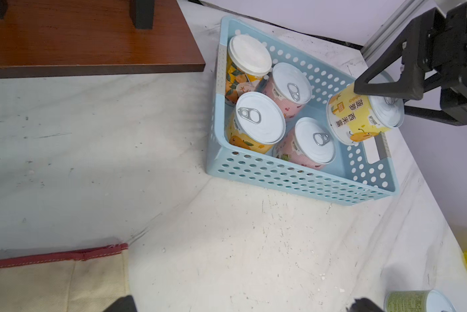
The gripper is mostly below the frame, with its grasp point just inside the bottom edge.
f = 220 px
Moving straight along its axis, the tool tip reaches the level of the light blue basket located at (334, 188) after 22.5 centimetres.
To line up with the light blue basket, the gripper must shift right.
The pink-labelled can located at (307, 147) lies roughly 25.7 centimetres from the fingertips.
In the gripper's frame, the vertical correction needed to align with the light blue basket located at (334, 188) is 6.5 centimetres down.
